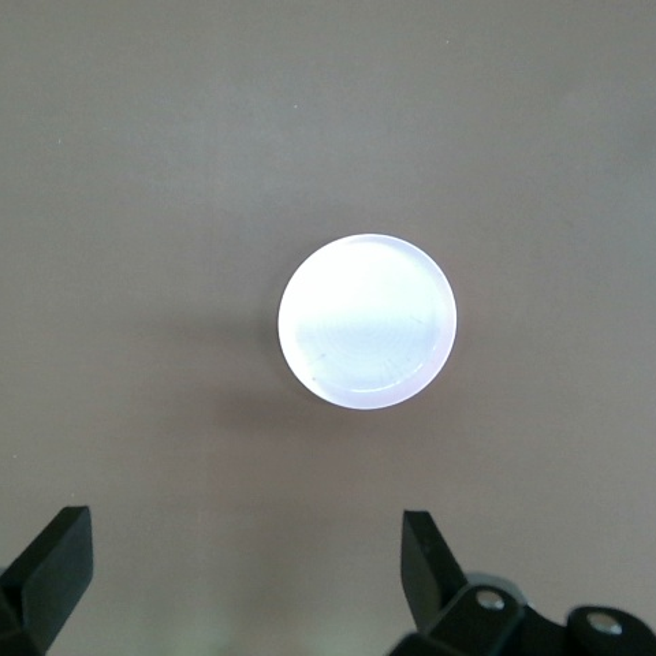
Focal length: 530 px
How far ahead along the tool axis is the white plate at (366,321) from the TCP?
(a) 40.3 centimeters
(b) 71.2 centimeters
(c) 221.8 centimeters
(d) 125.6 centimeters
a
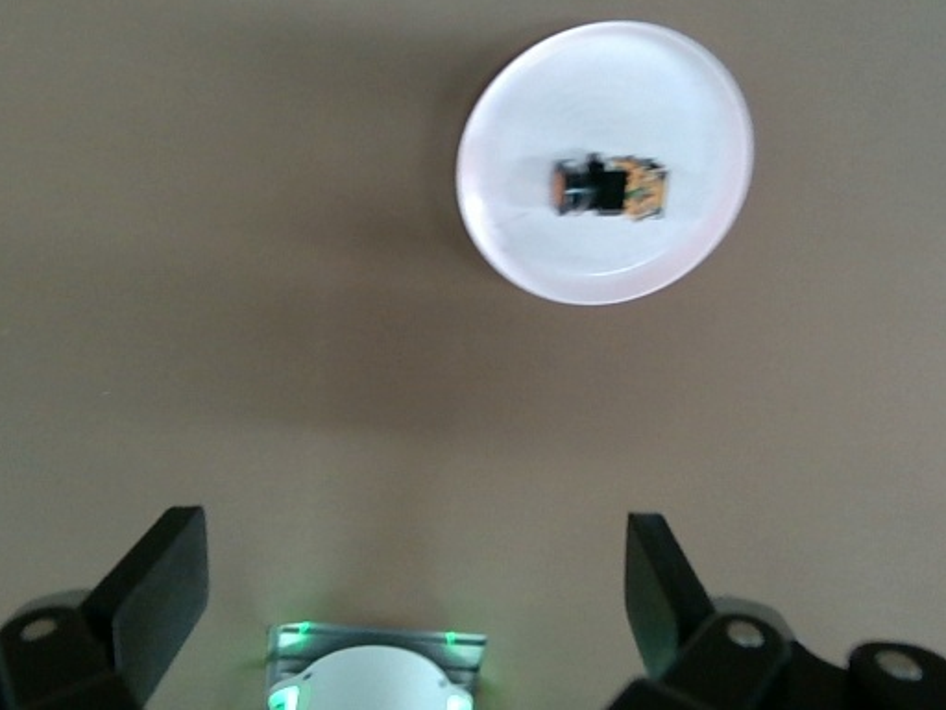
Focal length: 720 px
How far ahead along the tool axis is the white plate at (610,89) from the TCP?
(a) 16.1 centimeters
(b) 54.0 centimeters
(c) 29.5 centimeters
c
